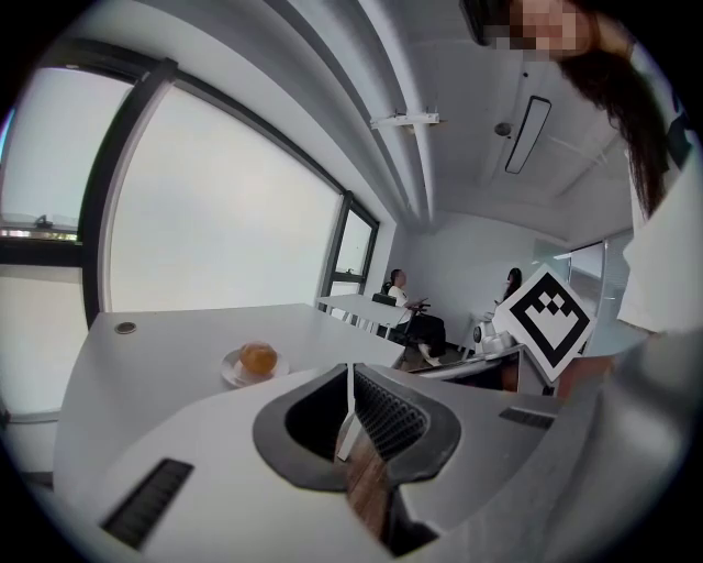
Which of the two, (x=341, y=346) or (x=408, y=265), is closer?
(x=341, y=346)

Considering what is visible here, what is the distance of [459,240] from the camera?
2.53 meters

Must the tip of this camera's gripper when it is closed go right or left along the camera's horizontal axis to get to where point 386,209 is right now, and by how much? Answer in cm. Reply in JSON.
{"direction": "right", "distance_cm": 36.4}

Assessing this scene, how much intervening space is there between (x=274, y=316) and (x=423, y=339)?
1972 millimetres

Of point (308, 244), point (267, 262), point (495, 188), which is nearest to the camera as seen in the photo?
point (267, 262)

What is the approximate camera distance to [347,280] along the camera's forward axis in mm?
1987

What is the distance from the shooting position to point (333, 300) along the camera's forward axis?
126.4 cm

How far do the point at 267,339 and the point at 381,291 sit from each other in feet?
6.36

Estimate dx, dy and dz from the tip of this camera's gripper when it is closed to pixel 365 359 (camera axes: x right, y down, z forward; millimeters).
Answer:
(29, 178, 362)

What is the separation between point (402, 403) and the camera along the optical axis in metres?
0.06

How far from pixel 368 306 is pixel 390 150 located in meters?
1.24

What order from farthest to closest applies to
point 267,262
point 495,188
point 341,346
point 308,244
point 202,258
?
point 495,188 → point 308,244 → point 267,262 → point 202,258 → point 341,346

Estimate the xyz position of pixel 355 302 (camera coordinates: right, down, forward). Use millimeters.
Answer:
(19, 167, 1341)

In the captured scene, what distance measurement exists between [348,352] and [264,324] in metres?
0.31

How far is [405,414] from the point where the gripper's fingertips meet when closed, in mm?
51

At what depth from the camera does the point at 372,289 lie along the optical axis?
7.628ft

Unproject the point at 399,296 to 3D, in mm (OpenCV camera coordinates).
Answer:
(590, 176, 2061)

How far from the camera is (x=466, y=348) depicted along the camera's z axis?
238.5 cm

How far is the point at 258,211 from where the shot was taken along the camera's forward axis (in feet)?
2.84

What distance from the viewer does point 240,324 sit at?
1.546 feet

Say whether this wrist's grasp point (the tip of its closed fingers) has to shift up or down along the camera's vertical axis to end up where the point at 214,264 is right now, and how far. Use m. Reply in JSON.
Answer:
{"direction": "up", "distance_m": 0.149}

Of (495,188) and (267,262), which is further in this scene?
(495,188)

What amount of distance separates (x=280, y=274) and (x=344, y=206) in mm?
891

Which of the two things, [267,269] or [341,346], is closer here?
[341,346]

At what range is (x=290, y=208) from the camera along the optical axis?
1.06 meters

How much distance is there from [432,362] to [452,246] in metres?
1.92

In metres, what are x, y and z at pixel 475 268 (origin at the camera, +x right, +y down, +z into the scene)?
(2.059, -0.232, 2.423)
